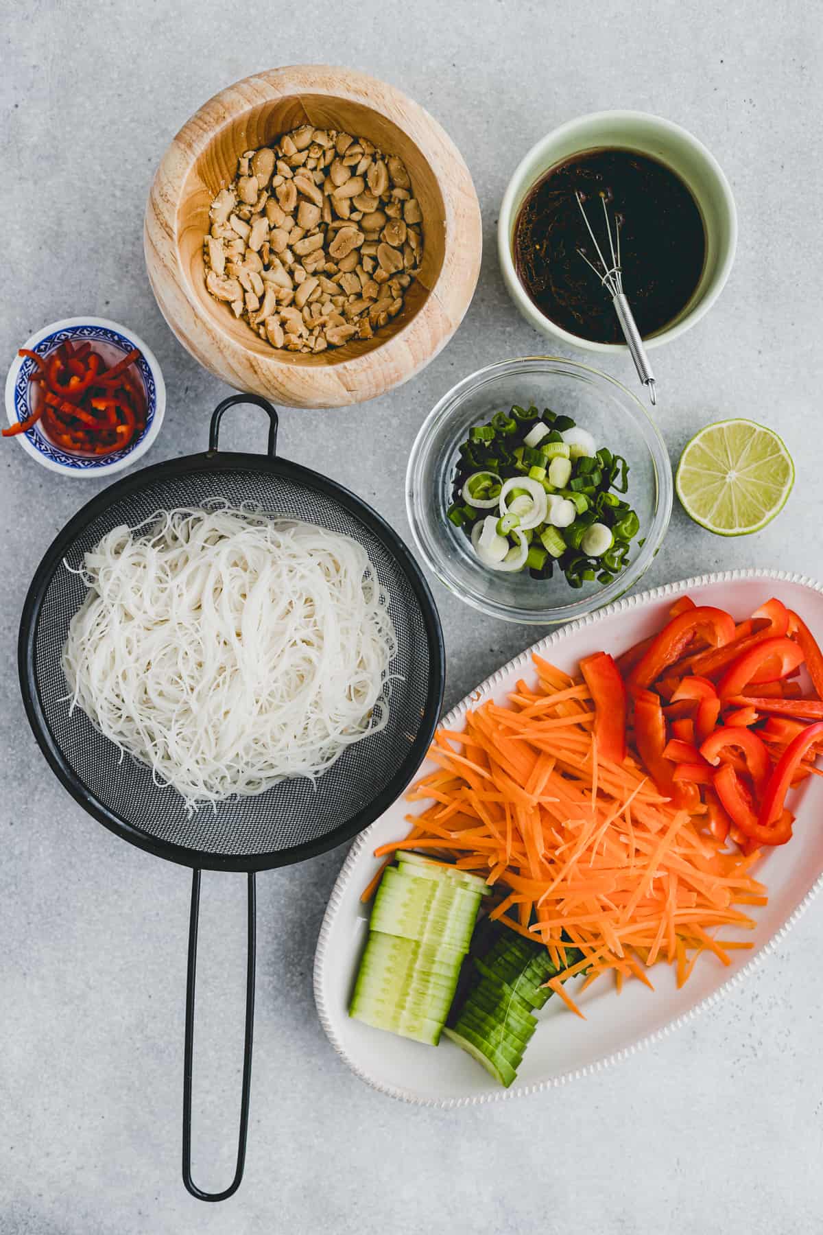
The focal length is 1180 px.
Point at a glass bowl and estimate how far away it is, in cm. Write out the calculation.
Pixel: (591, 415)
Opposite edges: (448, 586), (616, 383)
Size in pixels = sqrt((616 - 448)^2 + (586 - 383)^2) = 264 px
Physical size ≈ 12.0 cm
Depth = focal length * physical size / size in pixels = 1180 * 12.0 / 264 = 53.6 cm
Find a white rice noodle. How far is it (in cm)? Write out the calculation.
Pixel: (231, 648)
Opposite edges: (68, 635), (389, 662)
Size in pixels = sqrt((389 - 68)^2 + (662 - 635)^2) = 322 px
Physical size ≈ 13.6 cm
Depth = focal length * physical size / size in pixels = 1180 * 13.6 / 322 = 49.8 cm
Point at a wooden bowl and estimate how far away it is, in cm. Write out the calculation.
Pixel: (216, 171)
Opposite edges: (211, 99), (413, 373)
Size in pixels = sqrt((413 - 211)^2 + (373 - 99)^2) = 340 px
Physical size ≈ 13.4 cm
Depth = focal length * physical size / size in pixels = 1180 * 13.4 / 340 = 46.5 cm
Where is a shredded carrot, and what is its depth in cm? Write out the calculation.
Pixel: (579, 841)
Opposite edges: (438, 734), (727, 956)
Size in pixels = sqrt((727 - 438)^2 + (956 - 734)^2) = 364 px
Physical size ≈ 16.2 cm
Depth = focal length * physical size / size in pixels = 1180 * 16.2 / 364 = 52.5 cm
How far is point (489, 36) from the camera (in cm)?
54.7
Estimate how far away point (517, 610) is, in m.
0.537
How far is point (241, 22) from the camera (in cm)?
54.4
